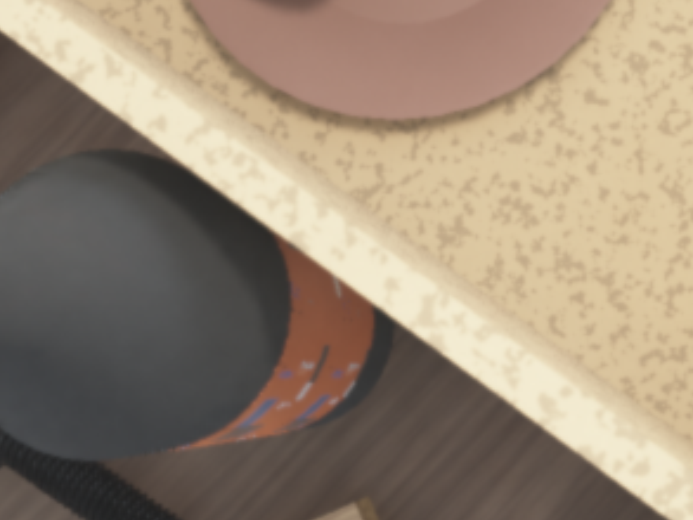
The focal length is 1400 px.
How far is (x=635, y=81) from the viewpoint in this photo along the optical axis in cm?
51.5

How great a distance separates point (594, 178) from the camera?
516 millimetres

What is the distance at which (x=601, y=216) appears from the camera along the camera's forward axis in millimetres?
514

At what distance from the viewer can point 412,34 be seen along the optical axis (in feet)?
1.736

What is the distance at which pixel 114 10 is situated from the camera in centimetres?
56.2

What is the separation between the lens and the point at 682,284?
19.91 inches

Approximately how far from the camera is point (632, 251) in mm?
511
